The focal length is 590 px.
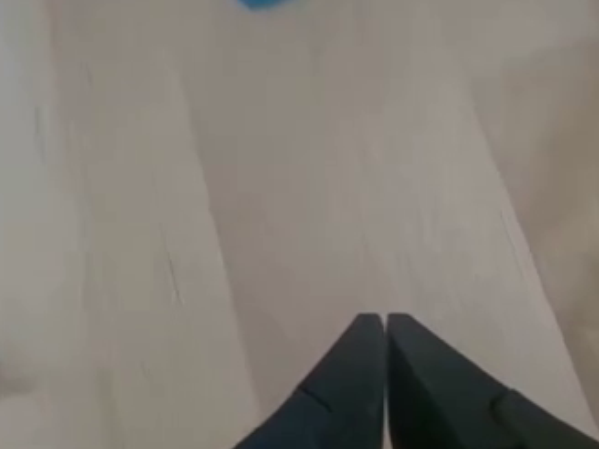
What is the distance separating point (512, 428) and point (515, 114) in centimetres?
14.3

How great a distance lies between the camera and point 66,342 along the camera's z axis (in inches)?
7.89

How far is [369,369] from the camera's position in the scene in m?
0.08

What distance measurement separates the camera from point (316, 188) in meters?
0.20

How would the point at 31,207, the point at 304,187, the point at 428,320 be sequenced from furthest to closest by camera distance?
the point at 31,207 → the point at 304,187 → the point at 428,320

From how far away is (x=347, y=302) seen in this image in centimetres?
18.3

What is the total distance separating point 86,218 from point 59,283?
2.5cm

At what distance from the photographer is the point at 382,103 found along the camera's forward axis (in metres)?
0.20

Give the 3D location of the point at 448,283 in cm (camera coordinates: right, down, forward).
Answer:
(4.5, 1.8, 17.7)

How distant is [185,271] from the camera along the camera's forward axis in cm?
19.8

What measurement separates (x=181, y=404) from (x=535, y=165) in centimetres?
13.3

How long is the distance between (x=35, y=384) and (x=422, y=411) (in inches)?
6.37

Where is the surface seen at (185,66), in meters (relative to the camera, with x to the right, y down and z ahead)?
(-0.041, -0.057, 0.221)

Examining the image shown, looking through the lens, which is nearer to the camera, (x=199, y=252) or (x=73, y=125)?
(x=199, y=252)

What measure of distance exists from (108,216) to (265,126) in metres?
0.06

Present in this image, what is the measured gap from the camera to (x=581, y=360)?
0.16 m

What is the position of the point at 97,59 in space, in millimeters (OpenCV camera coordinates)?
(-76, -62, 231)

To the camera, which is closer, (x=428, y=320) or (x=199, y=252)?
(x=428, y=320)

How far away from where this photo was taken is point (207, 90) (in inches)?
8.50

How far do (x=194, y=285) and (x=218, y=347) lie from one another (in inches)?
0.88

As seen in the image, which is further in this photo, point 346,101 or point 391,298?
point 346,101

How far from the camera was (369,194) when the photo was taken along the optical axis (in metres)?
0.19

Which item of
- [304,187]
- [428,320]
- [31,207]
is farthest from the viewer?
[31,207]
